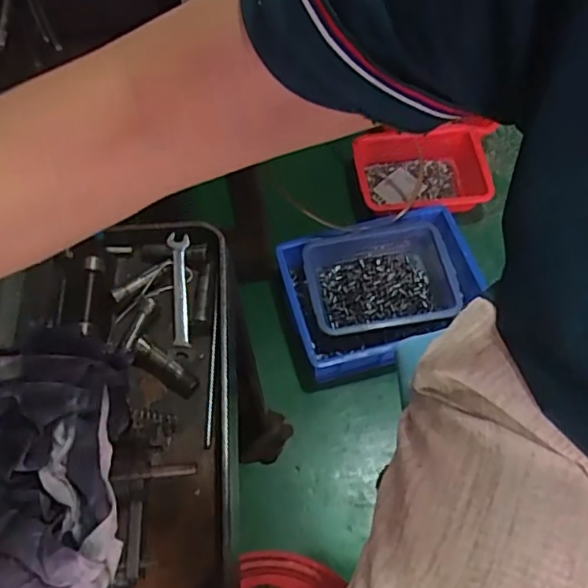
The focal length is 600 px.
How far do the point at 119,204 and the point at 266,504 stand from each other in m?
0.99

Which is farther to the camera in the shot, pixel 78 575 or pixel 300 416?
pixel 300 416

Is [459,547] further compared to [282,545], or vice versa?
[282,545]

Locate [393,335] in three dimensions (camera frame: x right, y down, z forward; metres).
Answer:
(0.209, 0.087, 1.260)

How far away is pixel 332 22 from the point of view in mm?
200

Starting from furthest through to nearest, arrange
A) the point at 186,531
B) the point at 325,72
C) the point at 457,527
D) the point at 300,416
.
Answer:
the point at 300,416 > the point at 186,531 > the point at 457,527 > the point at 325,72

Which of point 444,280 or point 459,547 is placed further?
point 444,280

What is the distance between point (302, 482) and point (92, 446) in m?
0.92

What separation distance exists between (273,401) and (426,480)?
0.92 meters

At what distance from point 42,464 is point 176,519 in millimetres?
223

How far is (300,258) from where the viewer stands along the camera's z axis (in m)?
1.36

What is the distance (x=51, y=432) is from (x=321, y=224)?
1.05m

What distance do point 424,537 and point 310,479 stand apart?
89.6 centimetres

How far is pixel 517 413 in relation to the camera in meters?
0.37

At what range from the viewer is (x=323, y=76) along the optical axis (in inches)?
8.72

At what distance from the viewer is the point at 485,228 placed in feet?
4.92

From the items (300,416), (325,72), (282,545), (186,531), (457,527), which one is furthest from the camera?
(300,416)

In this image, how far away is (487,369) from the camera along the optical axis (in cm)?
38.3

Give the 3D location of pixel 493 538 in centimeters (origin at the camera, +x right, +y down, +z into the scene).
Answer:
(10.9, 13.4, 32.9)

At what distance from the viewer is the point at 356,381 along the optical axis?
1.32 metres

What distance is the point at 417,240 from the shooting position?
133.8 centimetres

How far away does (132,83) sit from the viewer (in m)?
0.25

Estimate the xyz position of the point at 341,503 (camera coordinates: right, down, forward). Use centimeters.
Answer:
(9.3, 41.0, 117.9)
